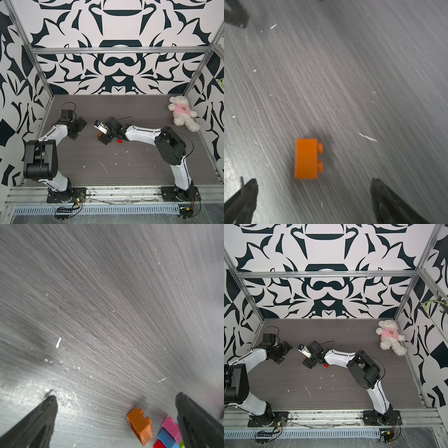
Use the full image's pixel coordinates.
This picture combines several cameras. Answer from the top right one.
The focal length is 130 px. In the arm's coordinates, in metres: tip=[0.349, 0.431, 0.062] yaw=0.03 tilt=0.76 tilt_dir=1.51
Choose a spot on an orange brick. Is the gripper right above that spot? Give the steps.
Orange brick: at (306, 159)
Spot straight below the gripper: (317, 175)
Gap right in the picture: about -0.012 m
Gap up in the picture: about 0.016 m
Picture right, in the arm's axes = (cos(yaw), sin(yaw)) = (cos(0.03), sin(0.03)) = (1.000, 0.030)
Picture up, in the arm's axes = (-sin(yaw), cos(yaw)) = (-0.030, 1.000)
Move = gap right * picture right + gap up * picture up = -0.012 * (1.000, 0.030) + 0.016 * (-0.030, 1.000) = (-0.012, 0.016) m
Goal = tip + move = (0.349, 0.431) + (-0.012, 0.016) = (0.337, 0.447) m
Length of the move = sqrt((-0.012)^2 + 0.016^2) = 0.02000 m
Lined up (within 0.02 m)? 0.02000 >= 0.02, so no
